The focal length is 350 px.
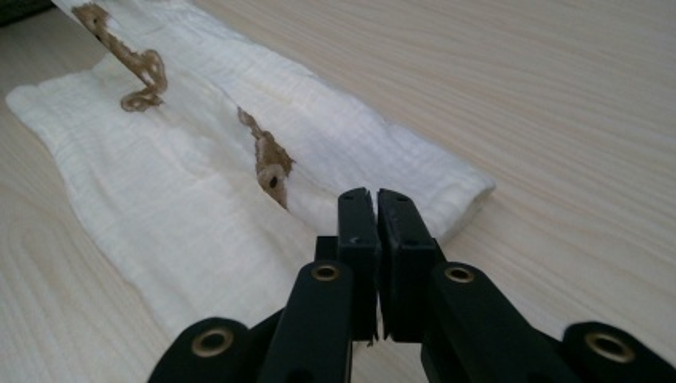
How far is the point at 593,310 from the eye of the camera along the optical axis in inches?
6.03

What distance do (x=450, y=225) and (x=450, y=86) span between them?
0.398ft

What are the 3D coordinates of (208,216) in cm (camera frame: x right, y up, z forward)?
(-7.0, -1.4, 18.9)

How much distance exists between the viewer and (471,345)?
0.172 ft

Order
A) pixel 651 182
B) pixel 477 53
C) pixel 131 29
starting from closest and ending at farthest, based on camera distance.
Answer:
pixel 651 182, pixel 131 29, pixel 477 53

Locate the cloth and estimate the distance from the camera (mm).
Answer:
(160, 208), 192 mm

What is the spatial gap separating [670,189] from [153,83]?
0.311 metres

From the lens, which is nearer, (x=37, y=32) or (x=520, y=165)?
(x=520, y=165)

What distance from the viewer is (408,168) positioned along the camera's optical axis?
0.191 meters

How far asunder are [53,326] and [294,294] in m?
0.158

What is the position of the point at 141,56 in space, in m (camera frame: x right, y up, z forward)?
(-0.126, 0.086, 0.221)

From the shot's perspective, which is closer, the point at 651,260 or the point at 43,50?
the point at 651,260

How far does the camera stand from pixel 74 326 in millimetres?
156

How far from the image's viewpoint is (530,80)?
0.807 feet

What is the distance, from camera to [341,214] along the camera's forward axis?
0.090 meters

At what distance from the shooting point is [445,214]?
17.0 cm

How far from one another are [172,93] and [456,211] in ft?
0.614

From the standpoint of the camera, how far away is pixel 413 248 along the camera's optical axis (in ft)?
0.244
